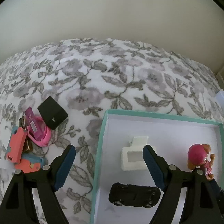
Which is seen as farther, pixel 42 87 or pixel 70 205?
pixel 42 87

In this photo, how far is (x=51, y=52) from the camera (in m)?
0.310

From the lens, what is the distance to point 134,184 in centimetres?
13.7

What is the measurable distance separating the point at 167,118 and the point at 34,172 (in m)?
0.201

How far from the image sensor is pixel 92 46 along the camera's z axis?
1.010 ft

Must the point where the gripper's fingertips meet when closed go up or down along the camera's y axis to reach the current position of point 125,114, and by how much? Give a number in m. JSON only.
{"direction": "up", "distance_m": 0.039}

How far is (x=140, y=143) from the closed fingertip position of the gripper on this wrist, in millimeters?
48

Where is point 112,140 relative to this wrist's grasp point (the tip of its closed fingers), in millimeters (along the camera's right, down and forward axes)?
(6, 4, 42)

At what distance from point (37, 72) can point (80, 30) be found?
0.840 feet

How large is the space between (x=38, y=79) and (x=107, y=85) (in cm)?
20.6

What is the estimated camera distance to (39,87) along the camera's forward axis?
228 mm

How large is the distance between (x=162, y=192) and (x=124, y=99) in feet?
0.625

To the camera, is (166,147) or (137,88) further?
(137,88)

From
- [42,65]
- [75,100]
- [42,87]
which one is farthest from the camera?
[42,65]

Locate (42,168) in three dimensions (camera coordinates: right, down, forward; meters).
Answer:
(-0.057, 0.046, 0.064)

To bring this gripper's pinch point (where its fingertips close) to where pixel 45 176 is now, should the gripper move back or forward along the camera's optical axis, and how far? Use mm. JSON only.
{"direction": "back", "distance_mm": 72}

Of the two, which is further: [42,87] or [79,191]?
[42,87]

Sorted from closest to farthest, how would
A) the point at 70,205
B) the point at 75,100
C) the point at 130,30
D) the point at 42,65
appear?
1. the point at 70,205
2. the point at 75,100
3. the point at 42,65
4. the point at 130,30

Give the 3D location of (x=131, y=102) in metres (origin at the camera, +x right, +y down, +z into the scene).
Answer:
(0.039, -0.019, 0.207)

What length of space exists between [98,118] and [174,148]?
153 millimetres

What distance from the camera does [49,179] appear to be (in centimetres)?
5.8

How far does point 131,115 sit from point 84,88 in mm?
118

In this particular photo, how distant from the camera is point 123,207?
4.63 inches

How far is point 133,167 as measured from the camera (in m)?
0.124

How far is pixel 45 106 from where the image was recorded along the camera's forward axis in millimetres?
172

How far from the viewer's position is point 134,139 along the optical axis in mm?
144

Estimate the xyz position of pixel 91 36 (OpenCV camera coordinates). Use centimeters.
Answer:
(-8.3, -31.8, 35.6)
